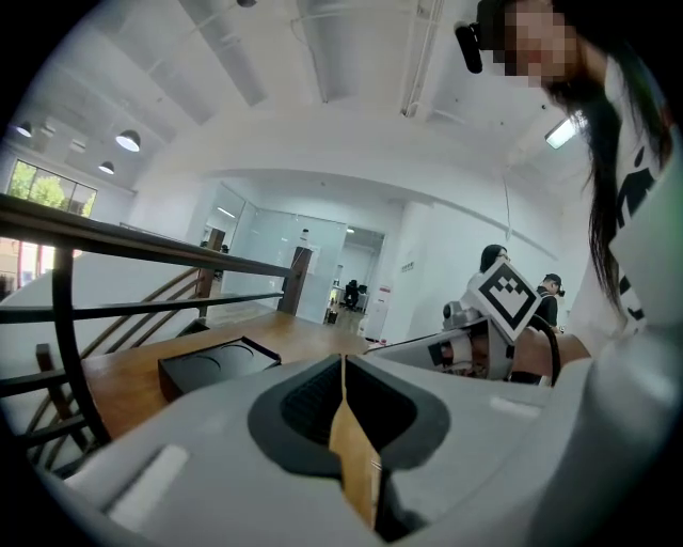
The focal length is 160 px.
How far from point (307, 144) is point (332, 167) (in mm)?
538

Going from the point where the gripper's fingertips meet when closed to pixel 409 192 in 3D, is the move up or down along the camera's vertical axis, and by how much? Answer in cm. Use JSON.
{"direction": "up", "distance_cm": 93.8}

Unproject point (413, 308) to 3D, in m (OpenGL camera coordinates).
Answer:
(0.694, -0.335, -1.516)

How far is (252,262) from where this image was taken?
87.2 centimetres

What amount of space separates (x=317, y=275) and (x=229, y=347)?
315.0 cm

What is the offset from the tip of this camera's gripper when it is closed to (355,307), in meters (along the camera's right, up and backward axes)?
(0.330, -0.858, -4.335)

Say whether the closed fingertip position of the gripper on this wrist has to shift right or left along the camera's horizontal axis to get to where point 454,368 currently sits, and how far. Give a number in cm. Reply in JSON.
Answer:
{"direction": "right", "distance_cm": 10.4}

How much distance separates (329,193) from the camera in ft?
11.255

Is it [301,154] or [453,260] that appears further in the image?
[301,154]

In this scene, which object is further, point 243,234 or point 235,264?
point 243,234

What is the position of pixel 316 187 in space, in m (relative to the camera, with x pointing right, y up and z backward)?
(-0.635, 2.024, -3.444)

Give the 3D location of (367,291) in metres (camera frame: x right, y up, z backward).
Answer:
(0.654, -0.453, -4.377)

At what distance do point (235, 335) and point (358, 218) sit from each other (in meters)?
3.264

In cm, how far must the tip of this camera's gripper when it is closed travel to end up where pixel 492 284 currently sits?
14.5

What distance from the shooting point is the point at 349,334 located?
96.4 centimetres

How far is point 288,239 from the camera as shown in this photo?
3573mm

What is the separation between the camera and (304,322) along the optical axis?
988mm

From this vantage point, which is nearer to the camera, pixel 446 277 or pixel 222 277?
pixel 446 277

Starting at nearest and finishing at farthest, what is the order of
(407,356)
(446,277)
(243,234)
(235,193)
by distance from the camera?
(407,356) → (446,277) → (235,193) → (243,234)

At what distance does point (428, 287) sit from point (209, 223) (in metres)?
4.356

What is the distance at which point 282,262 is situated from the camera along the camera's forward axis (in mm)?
3547

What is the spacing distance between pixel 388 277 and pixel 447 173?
206.0 centimetres

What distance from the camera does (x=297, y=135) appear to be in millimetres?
1717

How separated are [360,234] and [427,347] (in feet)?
13.023

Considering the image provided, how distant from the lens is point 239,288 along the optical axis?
355.3cm

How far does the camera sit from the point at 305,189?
3490mm

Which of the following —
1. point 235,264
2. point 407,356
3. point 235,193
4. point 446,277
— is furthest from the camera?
point 235,193
